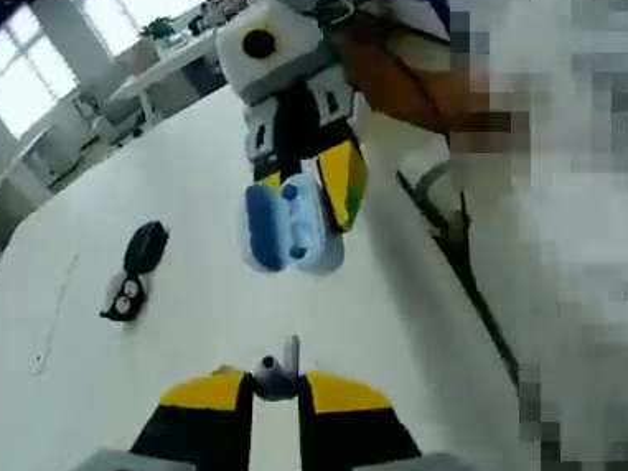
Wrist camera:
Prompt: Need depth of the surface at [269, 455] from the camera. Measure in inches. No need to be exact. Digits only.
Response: 9

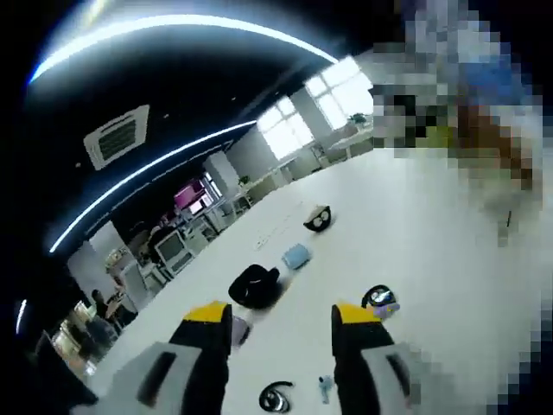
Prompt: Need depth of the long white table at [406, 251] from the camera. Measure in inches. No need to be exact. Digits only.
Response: 9

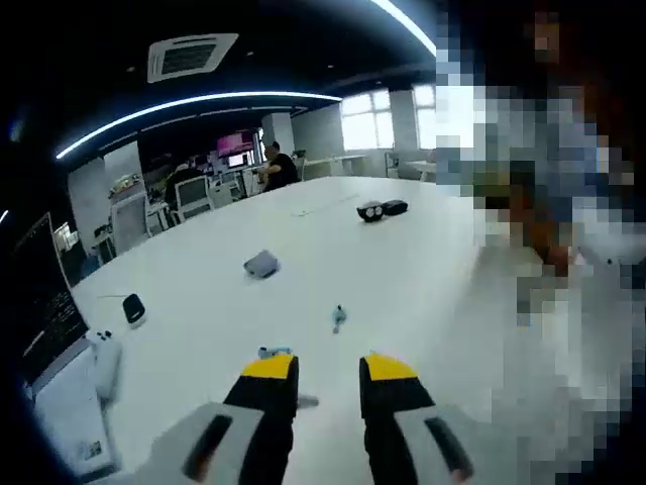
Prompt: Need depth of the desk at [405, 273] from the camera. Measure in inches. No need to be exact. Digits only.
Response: 12

